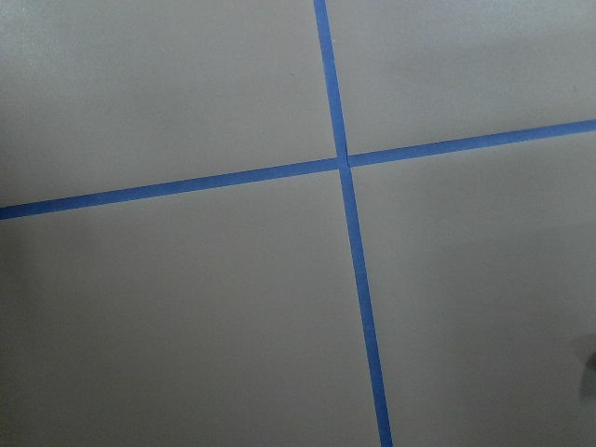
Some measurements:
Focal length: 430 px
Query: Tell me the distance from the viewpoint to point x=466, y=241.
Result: Roughly 36.3 cm.
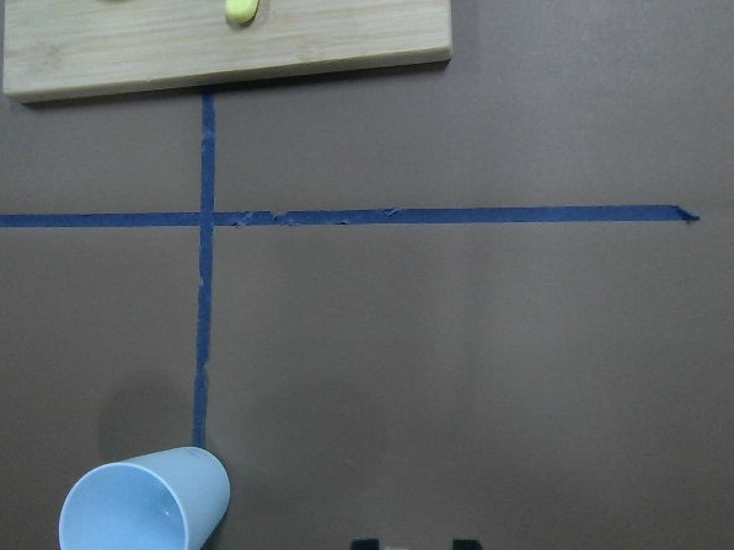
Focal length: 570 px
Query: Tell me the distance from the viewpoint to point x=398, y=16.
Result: Roughly 37.2 cm.
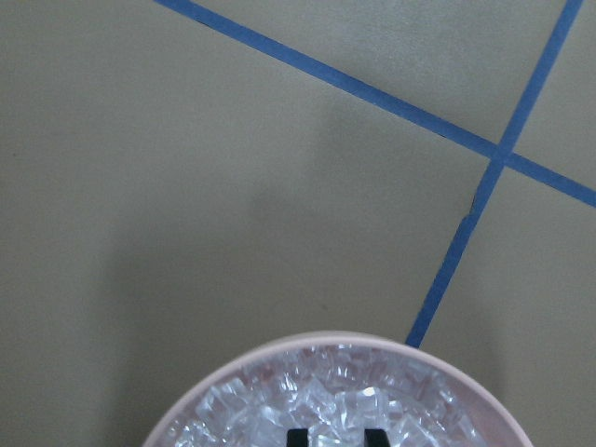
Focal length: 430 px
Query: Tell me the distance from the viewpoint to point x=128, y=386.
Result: Roughly 28.5 cm.
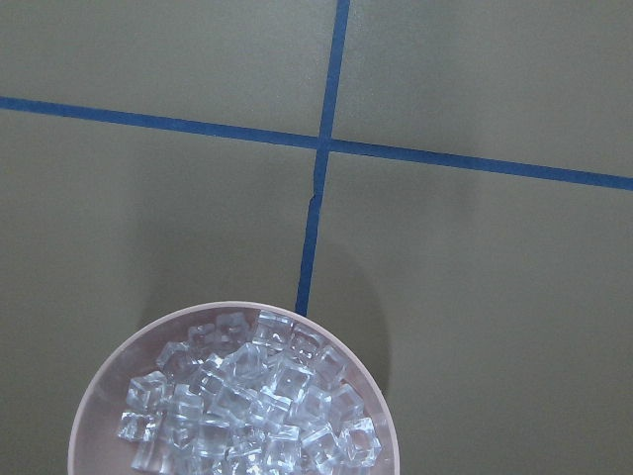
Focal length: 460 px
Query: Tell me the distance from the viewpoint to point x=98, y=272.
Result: Roughly 37.6 cm.
